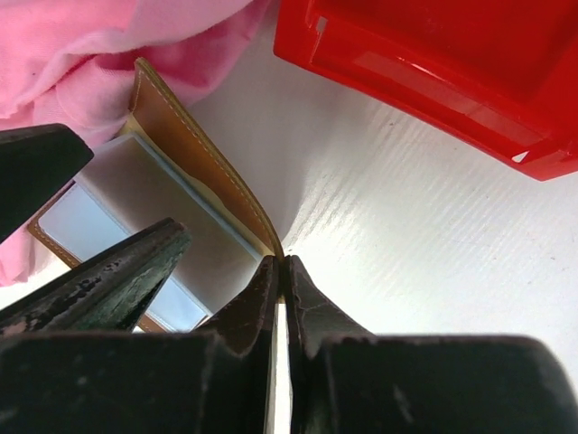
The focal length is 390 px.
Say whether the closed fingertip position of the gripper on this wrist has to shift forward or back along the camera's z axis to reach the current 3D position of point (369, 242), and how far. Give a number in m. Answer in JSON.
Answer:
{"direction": "forward", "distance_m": 0.063}

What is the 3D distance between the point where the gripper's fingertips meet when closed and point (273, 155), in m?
0.068

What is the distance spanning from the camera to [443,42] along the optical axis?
6.47 inches

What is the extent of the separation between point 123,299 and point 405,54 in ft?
0.376

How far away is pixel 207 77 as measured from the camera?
0.166m

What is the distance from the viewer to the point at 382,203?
0.202m

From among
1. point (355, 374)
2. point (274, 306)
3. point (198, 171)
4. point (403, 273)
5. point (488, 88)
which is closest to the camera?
point (355, 374)

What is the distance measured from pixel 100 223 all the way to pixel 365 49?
12.4 cm

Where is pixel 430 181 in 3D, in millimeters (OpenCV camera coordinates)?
(70, -18, 194)

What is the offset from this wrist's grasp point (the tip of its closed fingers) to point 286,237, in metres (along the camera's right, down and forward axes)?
(0.002, -0.006, 0.069)

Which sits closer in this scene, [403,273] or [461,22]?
[461,22]

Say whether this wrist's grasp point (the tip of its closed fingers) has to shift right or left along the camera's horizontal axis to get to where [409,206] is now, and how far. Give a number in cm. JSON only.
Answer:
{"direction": "right", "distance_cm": 6.5}

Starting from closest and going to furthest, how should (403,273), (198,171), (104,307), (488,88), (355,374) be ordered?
(355,374), (104,307), (488,88), (198,171), (403,273)

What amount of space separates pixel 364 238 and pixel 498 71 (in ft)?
0.326

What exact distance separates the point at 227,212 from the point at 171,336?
0.133m

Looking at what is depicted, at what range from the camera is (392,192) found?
0.651ft

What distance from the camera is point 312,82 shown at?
180mm

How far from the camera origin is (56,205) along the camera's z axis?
0.159 m

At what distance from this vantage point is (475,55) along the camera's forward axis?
0.542ft

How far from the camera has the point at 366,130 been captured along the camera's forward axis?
0.187 metres

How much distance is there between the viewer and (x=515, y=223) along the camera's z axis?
198mm

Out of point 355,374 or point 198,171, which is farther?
point 198,171

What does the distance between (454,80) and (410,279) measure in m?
0.121

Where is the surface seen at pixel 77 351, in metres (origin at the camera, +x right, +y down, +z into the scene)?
(-0.018, 0.012, 0.033)

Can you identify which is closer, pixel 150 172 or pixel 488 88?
pixel 488 88

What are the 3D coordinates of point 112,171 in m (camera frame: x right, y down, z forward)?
(-0.070, -0.018, 0.155)

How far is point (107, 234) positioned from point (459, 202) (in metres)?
0.167
